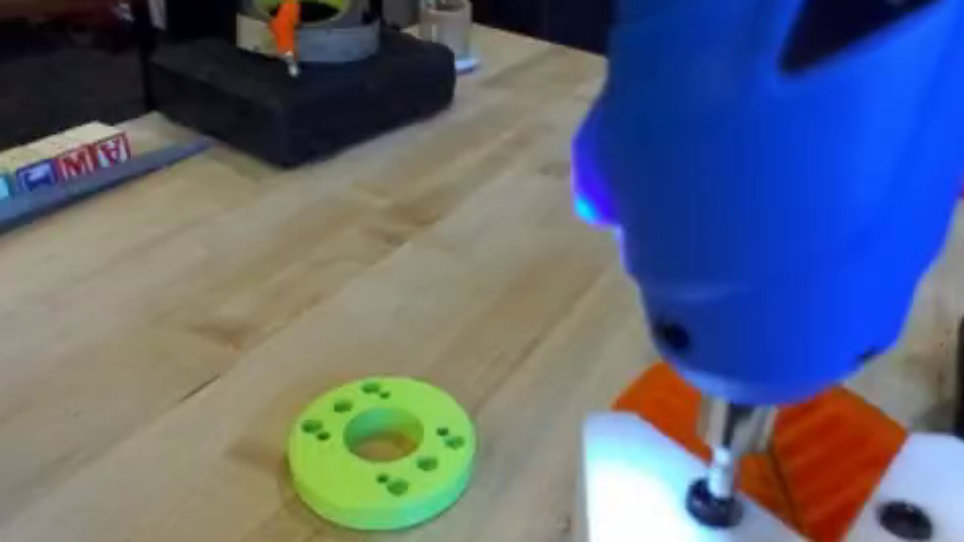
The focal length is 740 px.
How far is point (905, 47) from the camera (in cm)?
6.7
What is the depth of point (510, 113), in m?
0.776
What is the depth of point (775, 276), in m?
0.081
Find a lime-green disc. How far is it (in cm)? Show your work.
Location: (380, 443)
Edge pixels: (288, 453), (473, 453)
Size in pixels = 473 − 288 = 185 px
True size ≈ 8.6 cm
Distance = focal length × true size ÷ size in pixels = 740 × 8.6 ÷ 185 = 34.4 cm
